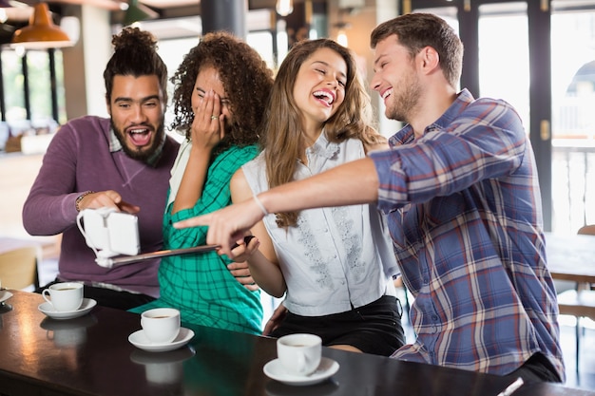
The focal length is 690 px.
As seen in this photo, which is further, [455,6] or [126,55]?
[455,6]

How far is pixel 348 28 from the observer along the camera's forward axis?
7668mm

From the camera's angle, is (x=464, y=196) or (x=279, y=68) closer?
(x=464, y=196)

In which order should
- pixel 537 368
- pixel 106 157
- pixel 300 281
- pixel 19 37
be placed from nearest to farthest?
pixel 537 368, pixel 300 281, pixel 106 157, pixel 19 37

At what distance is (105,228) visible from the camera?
5.18 ft

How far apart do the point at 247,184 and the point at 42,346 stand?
34.5 inches

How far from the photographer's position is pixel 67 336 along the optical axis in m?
1.80

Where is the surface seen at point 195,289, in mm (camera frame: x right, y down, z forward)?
(-350, 312, 2369)

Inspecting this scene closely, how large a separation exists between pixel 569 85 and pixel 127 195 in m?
5.19

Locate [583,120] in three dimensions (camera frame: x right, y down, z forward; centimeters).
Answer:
(273, -75, 662)

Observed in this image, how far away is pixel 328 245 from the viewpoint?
7.32 ft

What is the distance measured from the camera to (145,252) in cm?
271

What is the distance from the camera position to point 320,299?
223 centimetres

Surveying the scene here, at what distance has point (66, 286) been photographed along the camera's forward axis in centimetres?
202

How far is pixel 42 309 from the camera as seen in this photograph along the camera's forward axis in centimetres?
198

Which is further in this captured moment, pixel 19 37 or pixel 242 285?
pixel 19 37

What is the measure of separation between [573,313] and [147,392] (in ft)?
8.72

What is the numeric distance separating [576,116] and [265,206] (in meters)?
5.92

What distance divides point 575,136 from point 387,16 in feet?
7.84

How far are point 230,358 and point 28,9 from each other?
34.7ft

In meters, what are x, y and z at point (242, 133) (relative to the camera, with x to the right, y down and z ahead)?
(-0.19, -0.23, 2.46)

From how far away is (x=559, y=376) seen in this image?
1.71 m

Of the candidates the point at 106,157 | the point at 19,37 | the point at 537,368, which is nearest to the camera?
the point at 537,368
